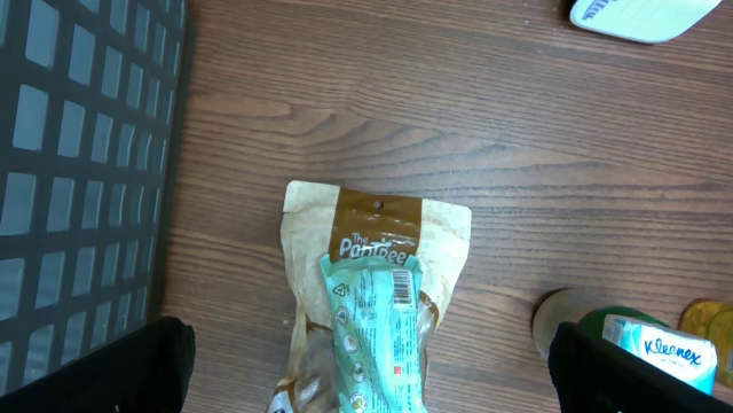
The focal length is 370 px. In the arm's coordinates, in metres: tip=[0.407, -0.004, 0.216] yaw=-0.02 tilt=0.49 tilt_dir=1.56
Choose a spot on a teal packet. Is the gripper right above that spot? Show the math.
Teal packet: at (372, 286)
Spot straight below the gripper: (367, 262)
Gap right in the picture ≈ 0.003 m
Gap up in the picture ≈ -0.016 m
Picture right, in the arm's axes = (cos(yaw), sin(yaw)) = (cos(-0.02), sin(-0.02)) = (1.000, -0.020)
Picture up, in the arm's axes = (-sin(yaw), cos(yaw)) = (0.020, 1.000)
Move = gap right × picture right + gap up × picture up = 0.003 × (1.000, -0.020) + (-0.016) × (0.020, 1.000) = (0.003, -0.016) m
Target = tip + move = (0.407, -0.004) + (0.003, -0.016) = (0.410, -0.020) m
Distance to move = √(0.003² + (-0.016)²) = 0.016 m
Lined up (within 0.02 m)? 0.016 < 0.02, so yes
